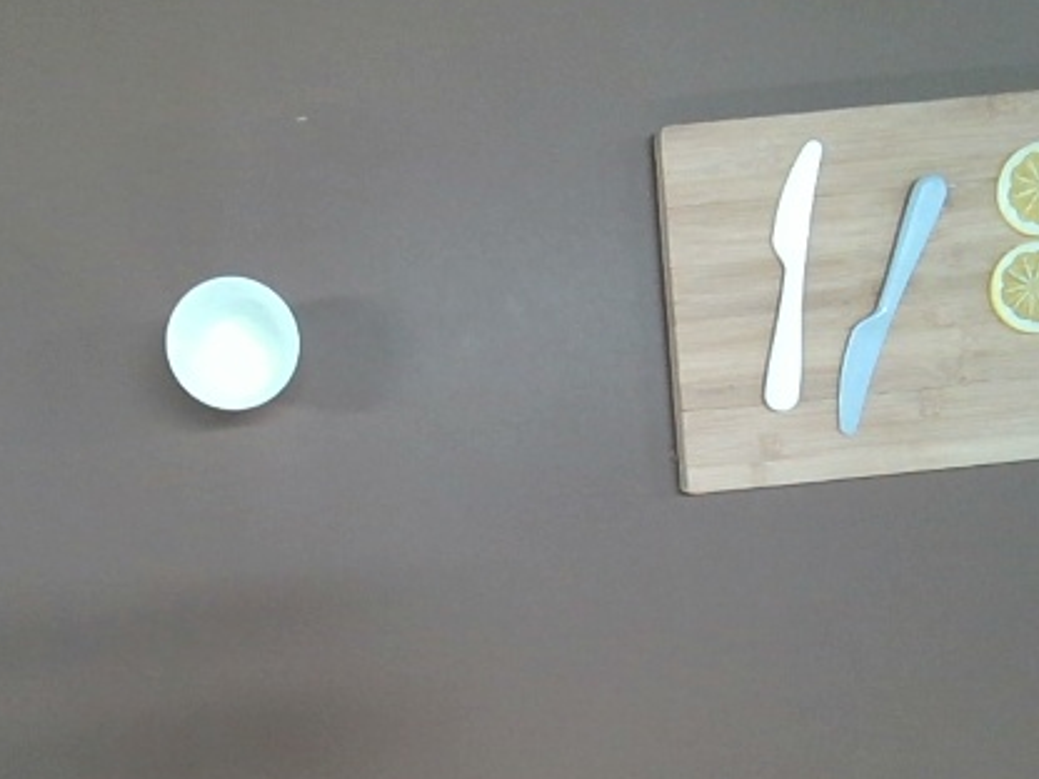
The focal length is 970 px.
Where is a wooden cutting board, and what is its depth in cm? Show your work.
Position in the image: (967, 390)
Edge pixels: (903, 106), (937, 469)
Span in pixels = sqrt((937 - 903)^2 + (469 - 106)^2) = 365 px
True span ≈ 23.8 cm
Depth = focal length * true span / span in pixels = 970 * 23.8 / 365 = 63.2 cm
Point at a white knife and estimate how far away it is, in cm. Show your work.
Position in the image: (790, 228)
Edge pixels: (778, 410), (800, 152)
Span in pixels = sqrt((800 - 778)^2 + (410 - 152)^2) = 259 px
True span ≈ 16.7 cm
Depth = focal length * true span / span in pixels = 970 * 16.7 / 259 = 62.5 cm
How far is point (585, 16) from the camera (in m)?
0.623
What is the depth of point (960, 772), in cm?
67.7
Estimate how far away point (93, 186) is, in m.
0.627
